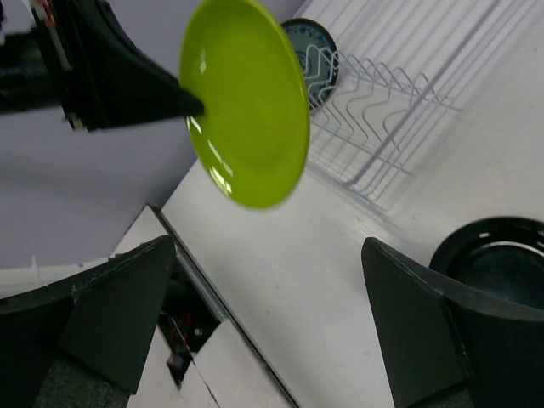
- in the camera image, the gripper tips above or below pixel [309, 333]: Above.
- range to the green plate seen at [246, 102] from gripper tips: 14 centimeters.
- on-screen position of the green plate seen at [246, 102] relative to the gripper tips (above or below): Above.
